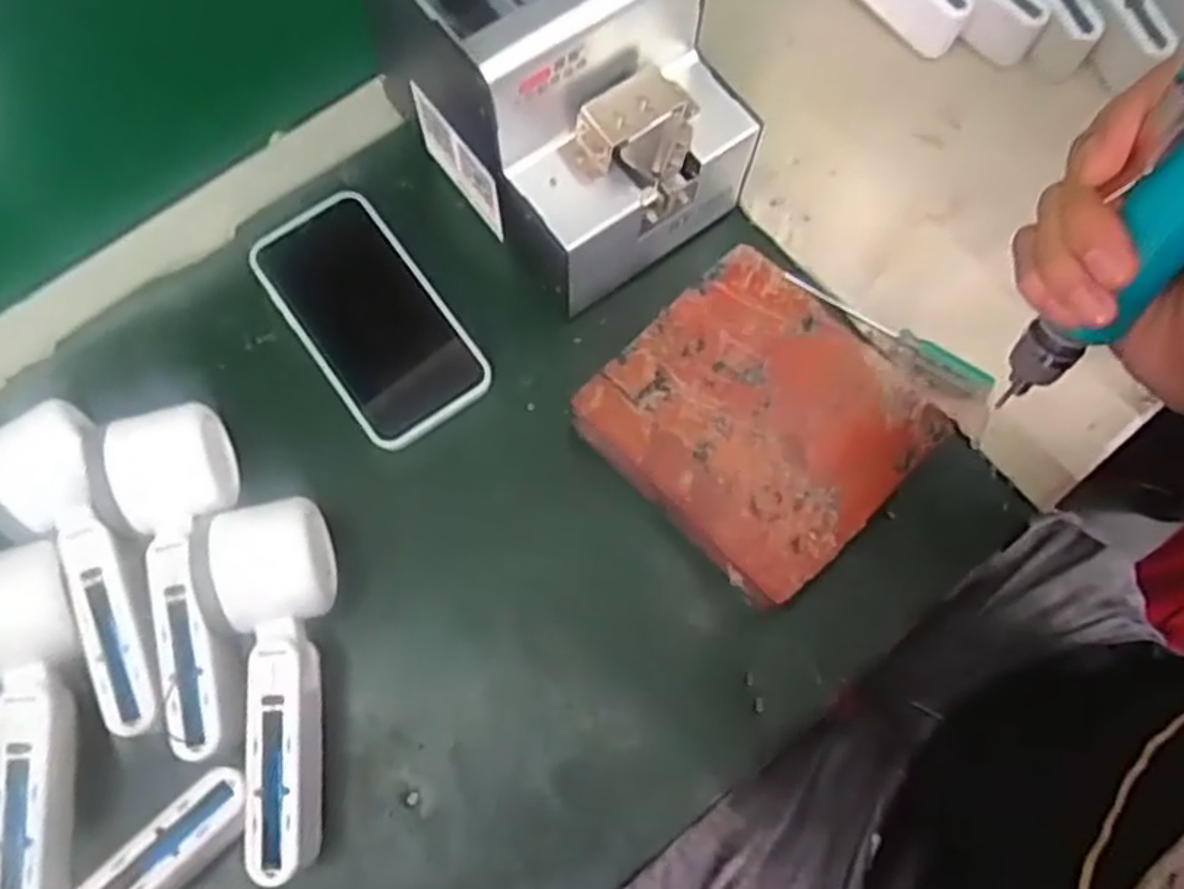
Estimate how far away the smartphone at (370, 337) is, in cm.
49.7
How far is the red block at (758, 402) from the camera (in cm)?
46.4
